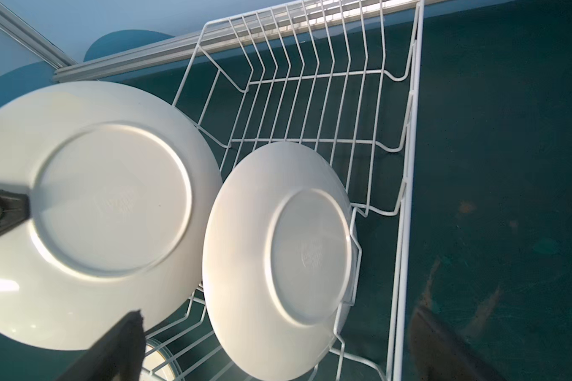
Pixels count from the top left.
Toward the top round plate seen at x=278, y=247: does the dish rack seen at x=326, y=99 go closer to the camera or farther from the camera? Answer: closer
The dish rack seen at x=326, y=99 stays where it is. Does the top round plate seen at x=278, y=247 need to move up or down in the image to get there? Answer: up
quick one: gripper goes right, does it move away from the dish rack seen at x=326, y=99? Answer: No
